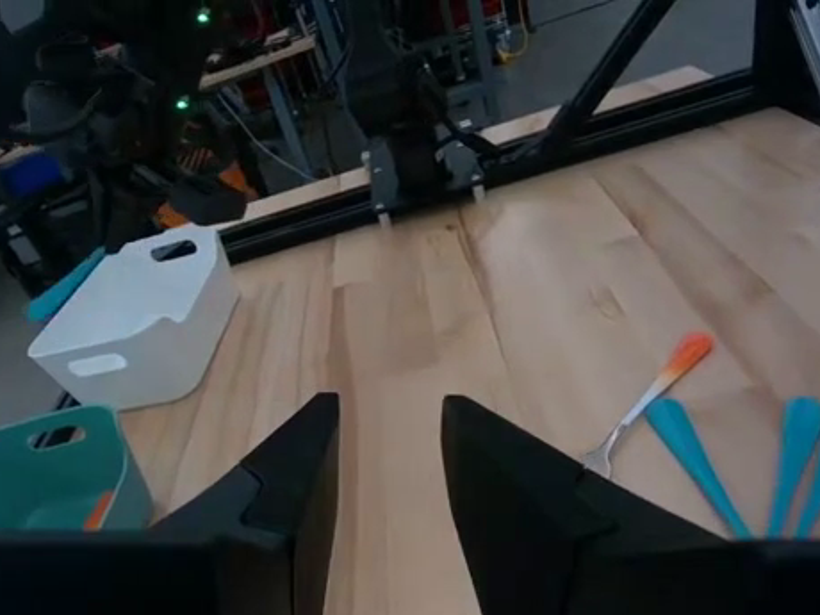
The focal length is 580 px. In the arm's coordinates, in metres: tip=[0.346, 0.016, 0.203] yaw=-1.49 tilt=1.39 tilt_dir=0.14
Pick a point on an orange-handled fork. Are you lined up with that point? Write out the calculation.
Orange-handled fork: pixel (694, 346)
Where the gripper would land if it went straight down: below the picture
Offset right in the picture ~ 0.160 m
Offset up in the picture ~ 0.227 m
Picture right, in the arm's axes = (cos(yaw), sin(yaw)) = (cos(-1.49), sin(-1.49)) = (0.081, -0.997)
Picture up, in the arm's axes = (-sin(yaw), cos(yaw)) = (0.997, 0.081)
Move = offset right * picture right + offset up * picture up = 0.160 * (0.081, -0.997) + 0.227 * (0.997, 0.081) = (0.239, -0.141) m
Target = tip + move = (0.346, 0.016) + (0.239, -0.141) = (0.585, -0.125) m
Length of the move = sqrt(0.239**2 + (-0.141)**2) = 0.277 m
Lined up (within 0.02 m)? 0.277 >= 0.02, so no
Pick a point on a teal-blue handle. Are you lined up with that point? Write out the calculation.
Teal-blue handle: pixel (671, 421)
Where the gripper would land if it went straight down: below the picture
Offset right in the picture ~ 0.120 m
Offset up in the picture ~ 0.172 m
Picture right, in the arm's axes = (cos(yaw), sin(yaw)) = (cos(-1.49), sin(-1.49)) = (0.081, -0.997)
Picture up, in the arm's axes = (-sin(yaw), cos(yaw)) = (0.997, 0.081)
Move = offset right * picture right + offset up * picture up = 0.120 * (0.081, -0.997) + 0.172 * (0.997, 0.081) = (0.181, -0.106) m
Target = tip + move = (0.346, 0.016) + (0.181, -0.106) = (0.527, -0.090) m
Length of the move = sqrt(0.181**2 + (-0.106)**2) = 0.210 m
Lined up (within 0.02 m)? 0.210 >= 0.02, so no
